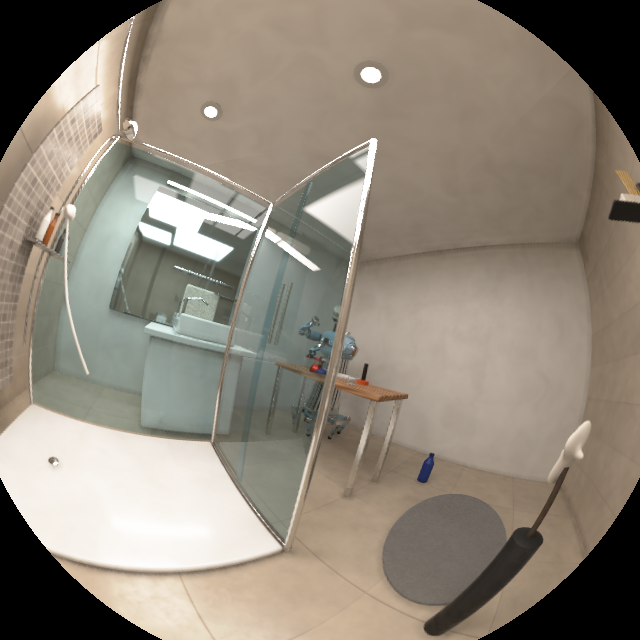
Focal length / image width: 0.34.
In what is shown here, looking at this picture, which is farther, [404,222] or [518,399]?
[404,222]

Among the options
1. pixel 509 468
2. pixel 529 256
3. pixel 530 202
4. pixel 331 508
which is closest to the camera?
pixel 331 508

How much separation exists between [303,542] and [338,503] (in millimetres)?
447

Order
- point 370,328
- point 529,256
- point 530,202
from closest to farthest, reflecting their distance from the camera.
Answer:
1. point 530,202
2. point 529,256
3. point 370,328

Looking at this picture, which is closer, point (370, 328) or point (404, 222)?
point (404, 222)

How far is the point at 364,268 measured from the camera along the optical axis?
3.450 meters

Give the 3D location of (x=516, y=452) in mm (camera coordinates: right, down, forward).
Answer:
(1974, 1331, 1205)

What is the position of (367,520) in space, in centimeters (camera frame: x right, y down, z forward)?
(28.2, 119.2, 86.1)

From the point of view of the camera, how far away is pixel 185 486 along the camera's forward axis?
29.94 inches

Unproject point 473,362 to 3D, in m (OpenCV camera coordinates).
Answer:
(1.667, 0.461, 1.891)

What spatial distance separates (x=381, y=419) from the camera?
2528 mm

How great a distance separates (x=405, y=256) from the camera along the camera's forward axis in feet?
9.511

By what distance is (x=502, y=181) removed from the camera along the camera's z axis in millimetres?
1064

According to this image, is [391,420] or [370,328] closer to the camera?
[391,420]

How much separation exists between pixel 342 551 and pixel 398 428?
194.2cm

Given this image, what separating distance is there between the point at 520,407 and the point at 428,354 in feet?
4.231

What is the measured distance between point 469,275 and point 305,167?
2.190 meters

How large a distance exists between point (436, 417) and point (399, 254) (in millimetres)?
2268

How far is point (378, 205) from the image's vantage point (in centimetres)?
201.4

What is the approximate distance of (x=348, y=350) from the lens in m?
2.007

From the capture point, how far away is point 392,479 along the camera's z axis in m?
1.389

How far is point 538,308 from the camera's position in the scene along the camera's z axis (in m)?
1.418

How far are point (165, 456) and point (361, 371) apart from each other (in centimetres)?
260.0
